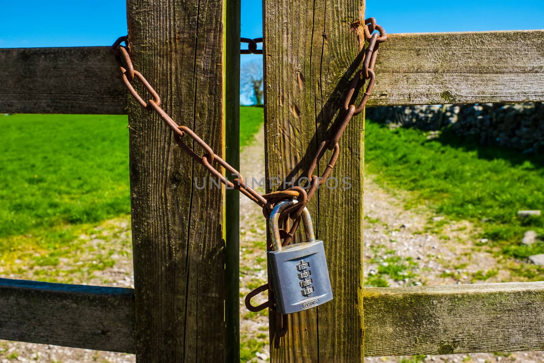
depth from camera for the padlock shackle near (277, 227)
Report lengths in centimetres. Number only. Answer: 53.8
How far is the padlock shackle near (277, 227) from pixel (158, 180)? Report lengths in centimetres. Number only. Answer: 14.6
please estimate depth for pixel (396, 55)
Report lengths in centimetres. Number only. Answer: 58.5
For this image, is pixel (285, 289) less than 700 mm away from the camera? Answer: yes
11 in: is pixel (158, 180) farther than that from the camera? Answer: yes
